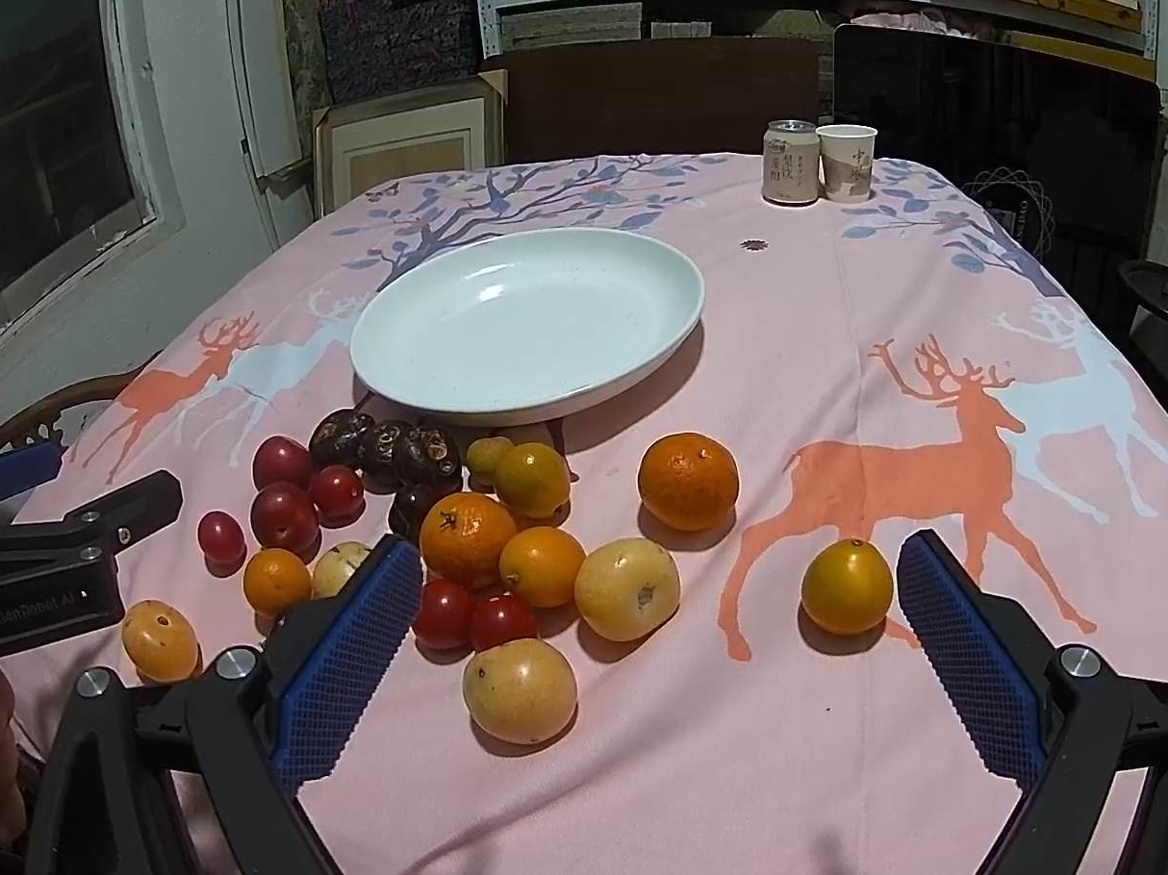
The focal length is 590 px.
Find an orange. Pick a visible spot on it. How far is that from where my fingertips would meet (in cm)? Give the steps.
Where the fingertips would meet: at (668, 535), depth: about 12.9 cm
Orange: at (688, 478), depth: about 26.4 cm
Ahead = object depth - fingertip depth = 26.4 - 12.9 = 13.5 cm
Right of the fingertips: about 1.0 cm
Down from the fingertips: about 1.1 cm
Straight-line distance = sqrt(ahead^2 + right^2 + down^2) = sqrt(13.5^2 + 1.0^2 + 1.1^2) = 13.6 cm
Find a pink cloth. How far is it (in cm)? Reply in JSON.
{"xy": [725, 799], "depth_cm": 16.6}
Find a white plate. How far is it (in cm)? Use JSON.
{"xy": [533, 326], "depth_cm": 43.9}
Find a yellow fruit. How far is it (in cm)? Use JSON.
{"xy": [629, 582], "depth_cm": 22.1}
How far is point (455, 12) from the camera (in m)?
1.43
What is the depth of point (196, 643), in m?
0.20
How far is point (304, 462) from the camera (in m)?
0.29
